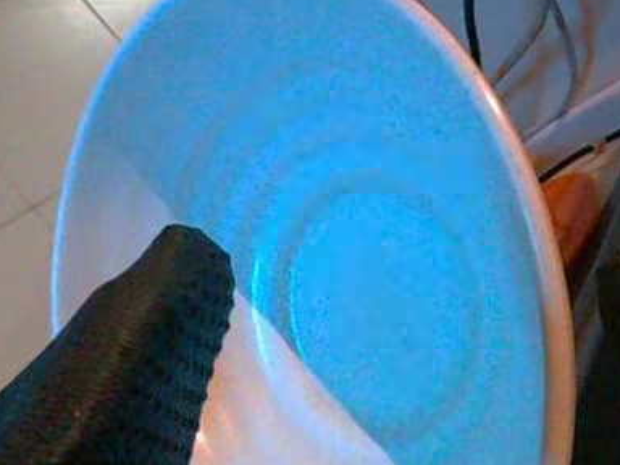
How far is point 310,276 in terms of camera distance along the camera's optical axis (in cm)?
17.5

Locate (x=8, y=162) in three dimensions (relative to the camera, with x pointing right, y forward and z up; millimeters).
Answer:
(-404, 916, 96)

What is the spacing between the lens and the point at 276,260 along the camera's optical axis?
182 mm

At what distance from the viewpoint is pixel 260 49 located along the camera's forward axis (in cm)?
14.9

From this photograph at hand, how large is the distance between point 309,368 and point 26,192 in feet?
2.75

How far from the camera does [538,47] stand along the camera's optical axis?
1.657 feet

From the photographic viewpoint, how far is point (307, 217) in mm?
174

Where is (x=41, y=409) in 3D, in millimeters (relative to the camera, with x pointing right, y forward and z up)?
(-25, 64, -17)

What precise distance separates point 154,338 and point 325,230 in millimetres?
98

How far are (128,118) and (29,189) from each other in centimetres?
81.1

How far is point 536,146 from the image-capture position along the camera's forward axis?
0.55m

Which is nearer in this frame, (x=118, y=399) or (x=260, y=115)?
(x=118, y=399)

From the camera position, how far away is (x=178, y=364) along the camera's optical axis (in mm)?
81

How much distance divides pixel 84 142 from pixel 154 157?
1.9 centimetres

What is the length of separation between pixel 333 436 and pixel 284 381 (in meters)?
0.02

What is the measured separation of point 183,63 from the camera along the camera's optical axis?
0.16 m

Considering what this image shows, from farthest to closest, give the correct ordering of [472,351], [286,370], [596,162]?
[596,162] → [286,370] → [472,351]

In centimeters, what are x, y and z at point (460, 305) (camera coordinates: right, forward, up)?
(3.2, 13.7, -1.6)

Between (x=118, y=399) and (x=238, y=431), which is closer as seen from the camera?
(x=118, y=399)

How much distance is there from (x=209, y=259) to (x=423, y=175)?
0.06 metres

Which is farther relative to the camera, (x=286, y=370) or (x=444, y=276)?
(x=286, y=370)

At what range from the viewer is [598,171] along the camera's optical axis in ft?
1.51

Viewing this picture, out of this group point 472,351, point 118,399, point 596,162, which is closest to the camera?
point 118,399
